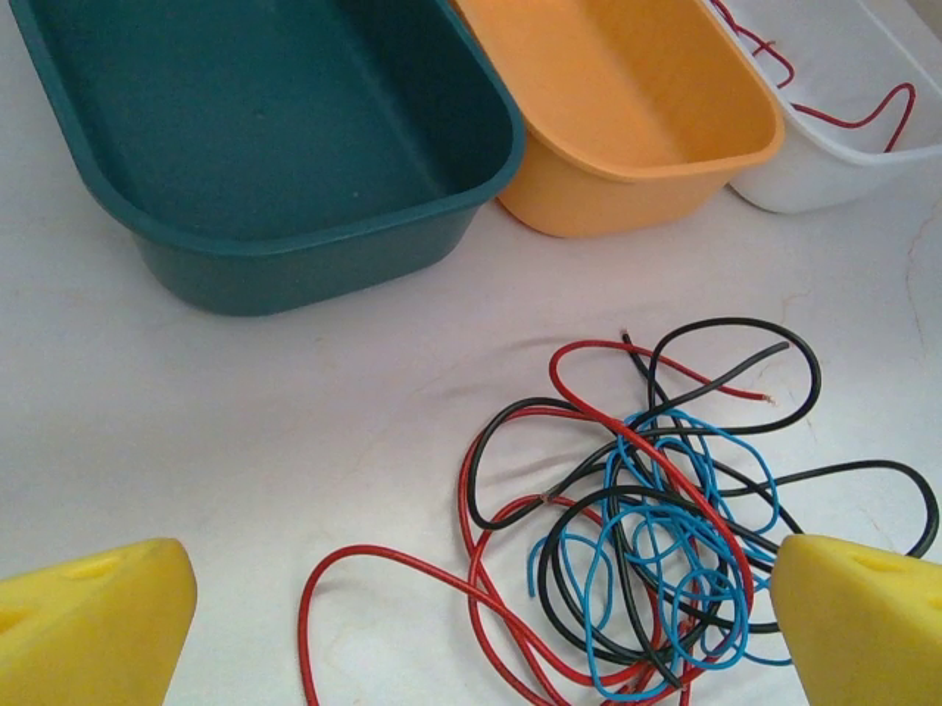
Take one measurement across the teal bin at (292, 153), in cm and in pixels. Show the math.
Physical size: about 15.3 cm
Edge pixels: (72, 157), (520, 157)
Size in the image = 520 - 72 = 448 px
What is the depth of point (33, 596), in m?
0.072
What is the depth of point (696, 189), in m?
0.289
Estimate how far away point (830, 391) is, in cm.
31.6
